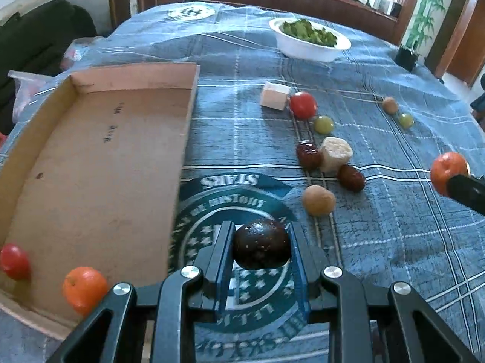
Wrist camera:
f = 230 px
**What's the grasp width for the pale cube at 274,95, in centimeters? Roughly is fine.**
3 centimeters.

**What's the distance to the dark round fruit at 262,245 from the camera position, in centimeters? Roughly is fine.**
11 centimeters.

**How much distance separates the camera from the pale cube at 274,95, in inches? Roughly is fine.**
10 inches.

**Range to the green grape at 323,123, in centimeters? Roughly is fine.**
25 centimeters.

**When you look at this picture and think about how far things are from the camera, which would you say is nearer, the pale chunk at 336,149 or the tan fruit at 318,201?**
The tan fruit.

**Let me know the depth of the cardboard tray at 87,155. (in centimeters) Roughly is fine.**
19 centimeters.

